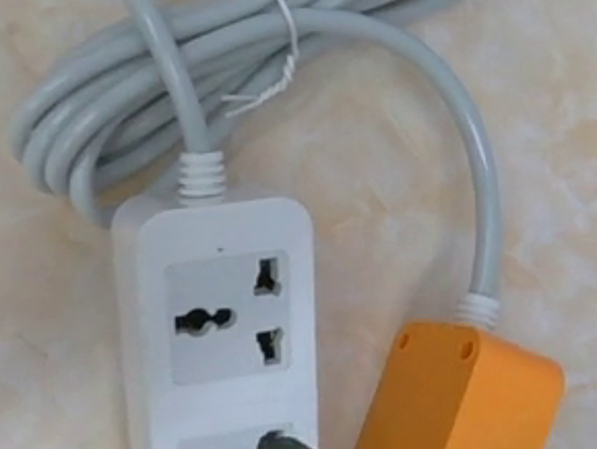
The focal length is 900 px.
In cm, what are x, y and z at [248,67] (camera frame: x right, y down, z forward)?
(-1.7, -4.8, 28.8)

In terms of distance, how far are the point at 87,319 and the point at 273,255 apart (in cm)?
7.4

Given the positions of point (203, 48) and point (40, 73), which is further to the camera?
point (40, 73)

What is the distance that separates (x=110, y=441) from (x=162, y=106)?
0.355 feet

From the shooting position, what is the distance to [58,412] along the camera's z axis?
27.7cm

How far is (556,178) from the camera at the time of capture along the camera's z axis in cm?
34.8

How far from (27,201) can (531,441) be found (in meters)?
0.169

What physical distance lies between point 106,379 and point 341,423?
0.274ft

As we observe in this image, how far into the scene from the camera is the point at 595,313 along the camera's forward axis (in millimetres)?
352

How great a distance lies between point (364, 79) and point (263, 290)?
10.2cm

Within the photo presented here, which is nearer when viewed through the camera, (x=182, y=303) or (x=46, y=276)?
(x=182, y=303)

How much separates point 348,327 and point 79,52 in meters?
0.132

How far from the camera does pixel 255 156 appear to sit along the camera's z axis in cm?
30.7

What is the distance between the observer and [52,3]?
0.285m

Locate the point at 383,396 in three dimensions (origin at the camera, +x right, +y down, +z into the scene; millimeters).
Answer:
(27, 58, 311)

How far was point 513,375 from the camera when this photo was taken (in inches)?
11.05

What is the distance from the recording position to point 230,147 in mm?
304

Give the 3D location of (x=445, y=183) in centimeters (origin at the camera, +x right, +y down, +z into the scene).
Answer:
(4.8, -1.3, 33.2)

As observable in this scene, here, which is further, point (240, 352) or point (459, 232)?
point (459, 232)

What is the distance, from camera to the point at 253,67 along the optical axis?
28.9 centimetres

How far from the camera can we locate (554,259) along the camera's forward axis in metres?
0.347

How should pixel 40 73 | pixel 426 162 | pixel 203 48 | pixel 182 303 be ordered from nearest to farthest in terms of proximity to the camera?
pixel 182 303 < pixel 203 48 < pixel 40 73 < pixel 426 162

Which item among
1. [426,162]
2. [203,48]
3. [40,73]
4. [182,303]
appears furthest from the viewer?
[426,162]
